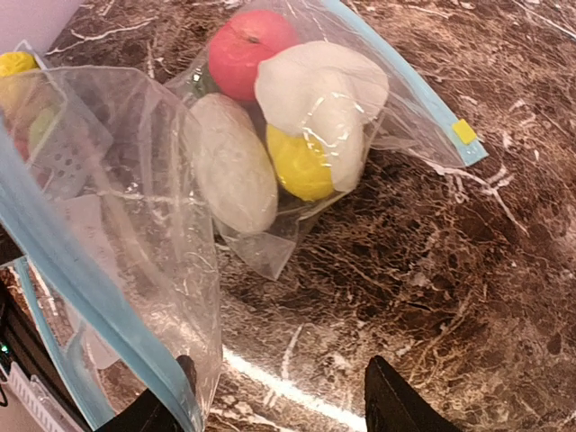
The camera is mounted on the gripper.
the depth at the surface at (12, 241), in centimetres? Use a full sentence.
The range from the camera to the surface at (12, 241) is 8.2 centimetres.
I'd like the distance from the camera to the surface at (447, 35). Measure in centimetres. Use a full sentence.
Looking through the camera, the surface at (447, 35) is about 23.0 centimetres away.
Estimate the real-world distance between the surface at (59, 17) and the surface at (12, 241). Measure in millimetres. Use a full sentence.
distance from the surface at (59, 17) to the surface at (12, 241) is roughly 607 millimetres
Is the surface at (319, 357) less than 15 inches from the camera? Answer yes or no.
yes
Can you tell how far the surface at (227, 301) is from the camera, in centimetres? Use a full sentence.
Seen from the camera, the surface at (227, 301) lies at a depth of 22.9 centimetres.
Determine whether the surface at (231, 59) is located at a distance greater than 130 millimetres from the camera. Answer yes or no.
yes
